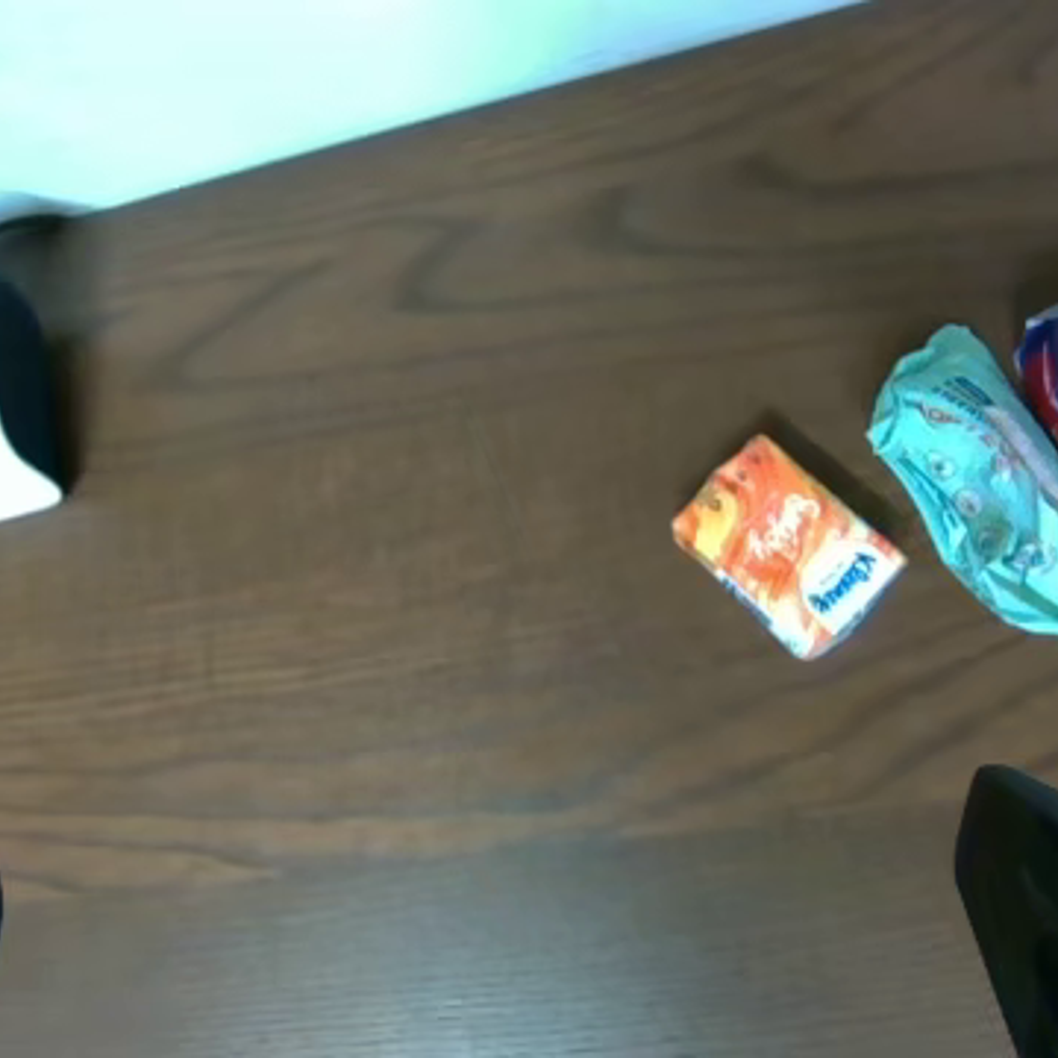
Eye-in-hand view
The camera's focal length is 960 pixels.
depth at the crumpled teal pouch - 34.7 cm
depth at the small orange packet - 36.1 cm
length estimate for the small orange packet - 7.6 cm
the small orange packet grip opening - 5.2 cm
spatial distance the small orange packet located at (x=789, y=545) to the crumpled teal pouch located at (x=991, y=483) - 7.5 cm
